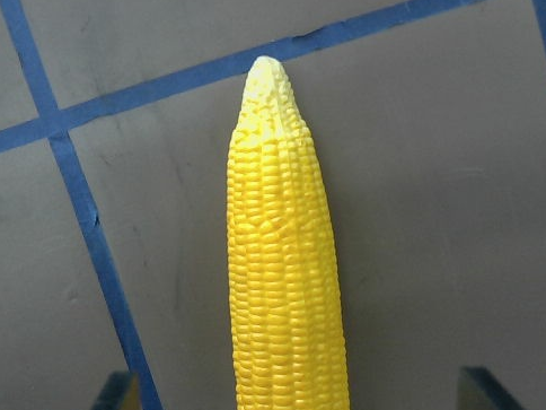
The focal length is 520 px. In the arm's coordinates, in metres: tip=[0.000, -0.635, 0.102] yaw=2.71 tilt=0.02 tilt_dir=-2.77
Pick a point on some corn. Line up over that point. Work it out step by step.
Corn: pixel (287, 326)
Spot straight below the gripper: (282, 322)
Error right in the picture ≈ 0.002 m
Error up in the picture ≈ -0.002 m
Picture right, in the arm's axes = (cos(yaw), sin(yaw)) = (cos(2.71), sin(2.71)) = (-0.908, 0.418)
Picture up, in the arm's axes = (-sin(yaw), cos(yaw)) = (-0.418, -0.908)
Move = error right * picture right + error up * picture up = 0.002 * (-0.908, 0.418) + (-0.002) * (-0.418, -0.908) = (-0.001, 0.003) m
Target = tip + move = (0.000, -0.635) + (-0.001, 0.003) = (-0.001, -0.632) m
Distance to move = sqrt((-0.001)^2 + 0.003^2) = 0.003 m
Lined up to begin with (within 0.02 m)? 0.003 < 0.02, so yes
